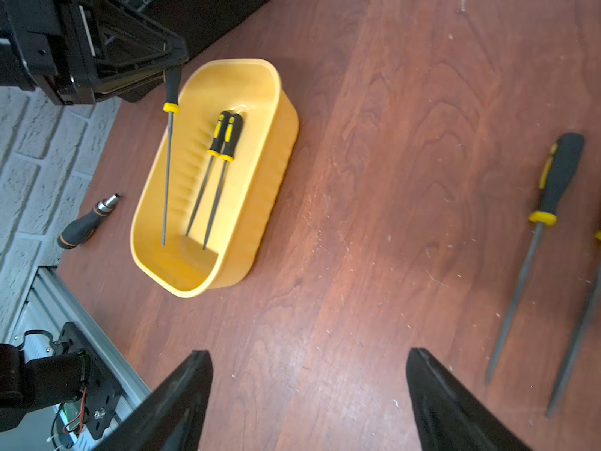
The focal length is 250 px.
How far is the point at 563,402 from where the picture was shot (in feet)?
0.523

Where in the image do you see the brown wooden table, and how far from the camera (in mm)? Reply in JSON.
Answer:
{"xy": [352, 195], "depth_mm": 255}

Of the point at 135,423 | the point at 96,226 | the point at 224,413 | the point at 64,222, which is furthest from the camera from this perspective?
the point at 64,222

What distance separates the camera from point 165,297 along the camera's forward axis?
0.364m

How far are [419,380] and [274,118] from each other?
0.743 feet

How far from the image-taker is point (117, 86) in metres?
0.220

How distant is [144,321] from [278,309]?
232 millimetres

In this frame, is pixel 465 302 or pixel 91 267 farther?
pixel 91 267

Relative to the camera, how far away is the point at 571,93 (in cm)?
18.5

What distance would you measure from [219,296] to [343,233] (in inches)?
6.79

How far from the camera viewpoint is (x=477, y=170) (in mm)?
205

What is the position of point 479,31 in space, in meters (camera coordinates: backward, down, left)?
(-0.224, -0.168, -0.166)

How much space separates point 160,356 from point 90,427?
0.147 meters

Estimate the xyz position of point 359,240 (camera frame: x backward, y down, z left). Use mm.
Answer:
(-243, 13, -57)

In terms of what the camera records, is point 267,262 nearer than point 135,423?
No

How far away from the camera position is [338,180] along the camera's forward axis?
265 millimetres

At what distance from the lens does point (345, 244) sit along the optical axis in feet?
0.818

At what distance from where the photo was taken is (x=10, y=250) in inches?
20.88
